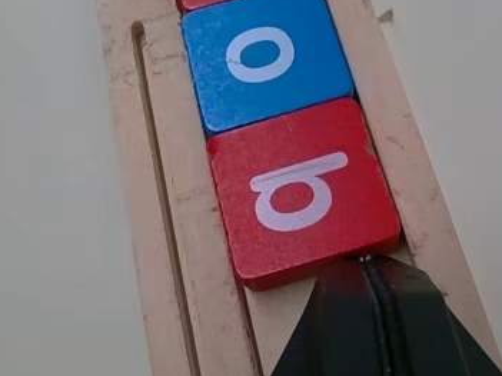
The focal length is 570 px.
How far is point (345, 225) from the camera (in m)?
0.10
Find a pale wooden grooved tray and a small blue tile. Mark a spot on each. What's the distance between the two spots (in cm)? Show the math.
Pale wooden grooved tray: pixel (218, 336), depth: about 9.8 cm
Small blue tile: pixel (288, 66), depth: about 12.3 cm
Difference across the image: about 5.5 cm
Depth difference = 12.3 - 9.8 = 2.5 cm
Distance = sqrt(difference across the image^2 + depth difference^2) = sqrt(5.5^2 + 2.5^2) = 6.0 cm
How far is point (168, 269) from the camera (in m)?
0.10
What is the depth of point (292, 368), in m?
0.08
